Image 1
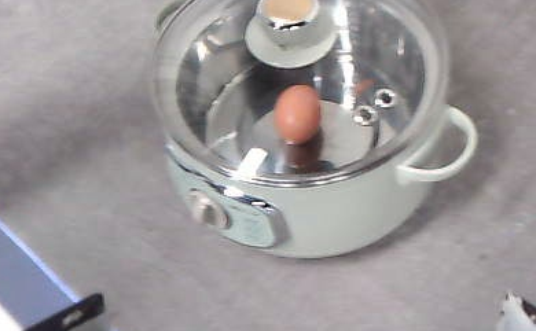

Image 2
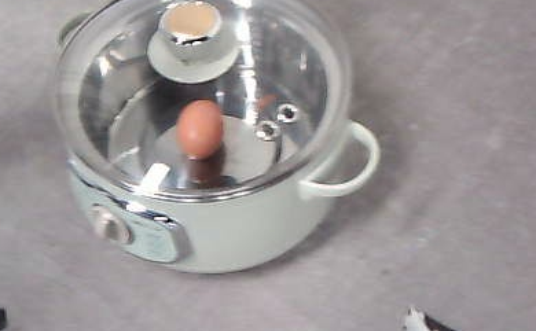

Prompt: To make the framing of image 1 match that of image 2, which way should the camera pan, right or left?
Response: right

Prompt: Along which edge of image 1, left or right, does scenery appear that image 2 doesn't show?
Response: left

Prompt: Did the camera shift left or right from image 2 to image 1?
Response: left

